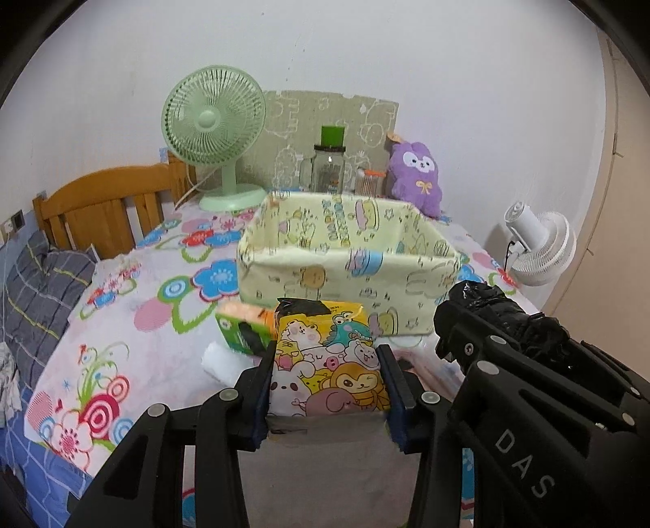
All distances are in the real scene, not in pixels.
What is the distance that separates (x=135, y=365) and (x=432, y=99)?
841 millimetres

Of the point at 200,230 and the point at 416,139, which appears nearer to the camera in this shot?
the point at 200,230

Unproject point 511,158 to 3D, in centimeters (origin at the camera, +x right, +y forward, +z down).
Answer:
(63.2, 60.3, -43.2)

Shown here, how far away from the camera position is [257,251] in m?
0.18

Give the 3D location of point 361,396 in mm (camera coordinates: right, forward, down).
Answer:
(13, 87, 43)

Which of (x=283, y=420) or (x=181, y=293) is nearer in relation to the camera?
(x=283, y=420)

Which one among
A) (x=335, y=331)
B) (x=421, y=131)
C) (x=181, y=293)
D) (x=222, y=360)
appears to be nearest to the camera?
(x=335, y=331)

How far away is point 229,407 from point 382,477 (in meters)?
0.14

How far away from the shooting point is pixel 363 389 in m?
0.09

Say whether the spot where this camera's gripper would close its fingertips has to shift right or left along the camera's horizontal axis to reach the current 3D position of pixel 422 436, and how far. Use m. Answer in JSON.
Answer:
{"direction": "right", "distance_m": 0.029}

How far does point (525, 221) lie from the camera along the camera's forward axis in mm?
567

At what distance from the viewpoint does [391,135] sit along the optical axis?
1.883ft

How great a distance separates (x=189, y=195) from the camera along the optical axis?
0.60 metres

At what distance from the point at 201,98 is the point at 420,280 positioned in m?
0.47

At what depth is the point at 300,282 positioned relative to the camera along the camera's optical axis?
0.20m

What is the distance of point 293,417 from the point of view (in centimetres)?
8.0

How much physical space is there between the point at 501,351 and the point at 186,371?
0.780 feet

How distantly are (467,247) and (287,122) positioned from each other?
1.765 feet

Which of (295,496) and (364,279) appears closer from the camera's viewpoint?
(295,496)

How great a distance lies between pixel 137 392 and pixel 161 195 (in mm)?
680

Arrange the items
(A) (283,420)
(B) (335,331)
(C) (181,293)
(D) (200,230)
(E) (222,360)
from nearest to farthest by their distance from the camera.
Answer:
(A) (283,420)
(B) (335,331)
(E) (222,360)
(C) (181,293)
(D) (200,230)

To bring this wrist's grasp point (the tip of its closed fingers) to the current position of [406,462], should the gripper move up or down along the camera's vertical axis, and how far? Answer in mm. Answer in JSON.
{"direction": "down", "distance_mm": 101}

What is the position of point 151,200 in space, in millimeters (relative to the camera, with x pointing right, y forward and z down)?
(-544, 602, -259)

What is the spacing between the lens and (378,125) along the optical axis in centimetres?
57.0

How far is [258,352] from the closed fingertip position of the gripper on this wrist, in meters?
0.10

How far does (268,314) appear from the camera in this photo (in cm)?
19.2

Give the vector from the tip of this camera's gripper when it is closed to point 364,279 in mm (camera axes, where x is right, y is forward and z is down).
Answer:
(30, 70, -38)
